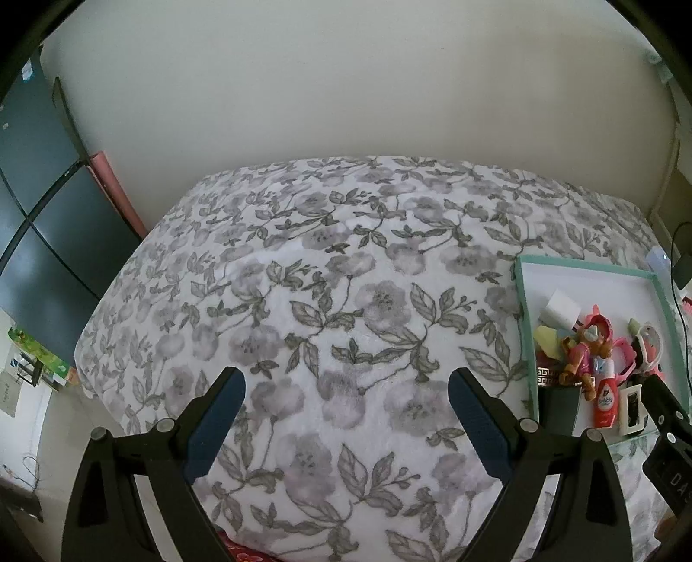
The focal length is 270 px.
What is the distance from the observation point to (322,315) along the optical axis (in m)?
0.317

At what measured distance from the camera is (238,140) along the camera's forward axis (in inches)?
25.41

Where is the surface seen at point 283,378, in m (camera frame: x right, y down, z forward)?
(-0.067, 0.089, 0.278)

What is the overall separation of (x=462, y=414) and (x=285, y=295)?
28.8 cm

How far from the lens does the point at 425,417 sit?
22.4cm

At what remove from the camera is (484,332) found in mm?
260

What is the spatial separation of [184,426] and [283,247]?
1.159 feet

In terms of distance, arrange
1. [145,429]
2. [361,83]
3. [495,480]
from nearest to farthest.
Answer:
1. [495,480]
2. [145,429]
3. [361,83]

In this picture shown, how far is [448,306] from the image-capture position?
28.9 cm

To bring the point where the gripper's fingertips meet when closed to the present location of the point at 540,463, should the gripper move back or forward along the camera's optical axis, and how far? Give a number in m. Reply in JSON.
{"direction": "back", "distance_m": 0.084}

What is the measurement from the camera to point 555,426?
0.157 metres

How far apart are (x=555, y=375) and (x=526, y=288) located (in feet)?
0.391

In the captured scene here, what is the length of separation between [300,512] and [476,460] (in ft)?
0.561

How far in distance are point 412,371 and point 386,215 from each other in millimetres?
242

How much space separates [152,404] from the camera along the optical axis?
0.282 meters

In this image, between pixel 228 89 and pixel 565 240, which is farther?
pixel 228 89

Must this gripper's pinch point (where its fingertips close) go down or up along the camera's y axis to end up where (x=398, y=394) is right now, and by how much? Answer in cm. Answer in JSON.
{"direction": "down", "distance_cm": 6.1}

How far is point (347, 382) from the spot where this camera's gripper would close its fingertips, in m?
0.142

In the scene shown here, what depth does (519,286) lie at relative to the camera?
0.878ft

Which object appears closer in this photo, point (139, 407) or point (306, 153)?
point (139, 407)

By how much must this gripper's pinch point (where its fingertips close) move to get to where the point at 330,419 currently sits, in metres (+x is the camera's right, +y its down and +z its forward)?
(-0.014, 0.086, 0.111)

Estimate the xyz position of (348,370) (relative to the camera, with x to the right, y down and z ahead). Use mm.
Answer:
(4, 76, 270)

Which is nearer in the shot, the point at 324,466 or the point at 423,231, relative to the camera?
the point at 324,466

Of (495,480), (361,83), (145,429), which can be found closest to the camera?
(495,480)

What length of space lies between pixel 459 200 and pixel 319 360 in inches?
13.25

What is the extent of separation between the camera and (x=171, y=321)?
37.0 cm

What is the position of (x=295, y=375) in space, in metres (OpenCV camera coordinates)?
(-0.053, 0.086, 0.277)
